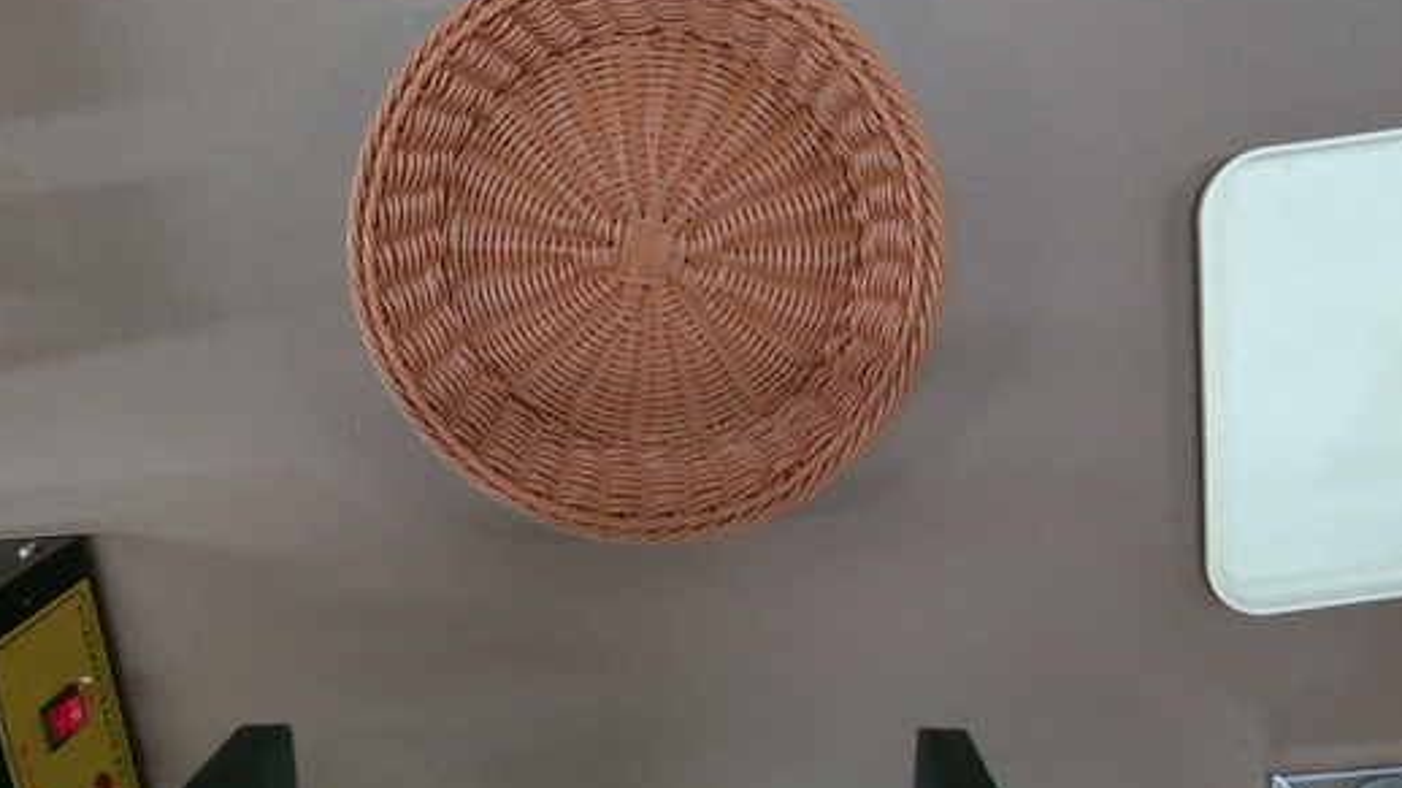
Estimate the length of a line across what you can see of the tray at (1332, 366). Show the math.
Real size: about 26.5 cm
Opposite edges: (1373, 134), (1373, 599)
Size in the image = 599 - 134 = 465 px
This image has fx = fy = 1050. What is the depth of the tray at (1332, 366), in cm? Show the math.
Depth = focal length * real size / size in the image = 1050 * 26.5 / 465 = 59.8 cm
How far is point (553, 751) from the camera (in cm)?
64.4
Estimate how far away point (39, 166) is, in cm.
56.1
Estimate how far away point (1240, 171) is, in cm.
55.0
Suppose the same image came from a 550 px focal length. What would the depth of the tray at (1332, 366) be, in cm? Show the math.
Depth = focal length * real size / size in the image = 550 * 26.5 / 465 = 31.3 cm
